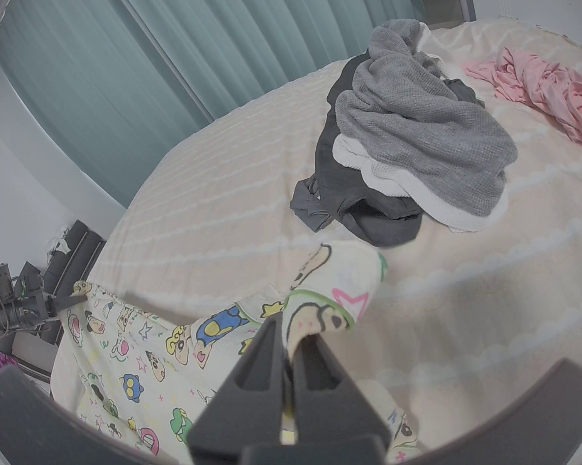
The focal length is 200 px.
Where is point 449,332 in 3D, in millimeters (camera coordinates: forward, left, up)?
(131, -128, -85)

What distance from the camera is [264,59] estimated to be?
2.997 ft

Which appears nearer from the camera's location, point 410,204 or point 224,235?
point 410,204

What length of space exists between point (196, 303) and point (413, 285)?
275mm

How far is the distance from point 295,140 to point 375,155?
25.0 centimetres

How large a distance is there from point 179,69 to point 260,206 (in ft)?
4.27

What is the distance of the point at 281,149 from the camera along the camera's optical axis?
41.7 centimetres

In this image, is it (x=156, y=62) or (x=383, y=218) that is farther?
(x=156, y=62)

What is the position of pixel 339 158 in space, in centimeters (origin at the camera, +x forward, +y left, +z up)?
(28.8, -7.4, 11.2)

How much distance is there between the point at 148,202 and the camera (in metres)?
0.68

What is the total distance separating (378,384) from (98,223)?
100.37 inches

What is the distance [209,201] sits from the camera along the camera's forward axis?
431 millimetres

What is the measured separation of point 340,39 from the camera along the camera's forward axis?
2.708 feet

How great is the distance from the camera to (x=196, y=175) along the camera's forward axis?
1.902ft

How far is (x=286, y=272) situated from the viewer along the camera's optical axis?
0.775ft

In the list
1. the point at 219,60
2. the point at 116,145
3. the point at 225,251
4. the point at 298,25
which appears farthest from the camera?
the point at 116,145

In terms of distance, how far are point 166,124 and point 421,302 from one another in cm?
169.6

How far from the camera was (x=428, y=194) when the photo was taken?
181 mm

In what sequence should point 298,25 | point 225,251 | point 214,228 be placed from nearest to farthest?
point 225,251 → point 214,228 → point 298,25

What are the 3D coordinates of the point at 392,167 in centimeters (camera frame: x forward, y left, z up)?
(20.8, -11.8, 7.2)

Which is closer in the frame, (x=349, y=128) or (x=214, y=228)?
(x=349, y=128)

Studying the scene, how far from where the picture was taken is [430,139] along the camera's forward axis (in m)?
0.16

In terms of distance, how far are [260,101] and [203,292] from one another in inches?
34.21
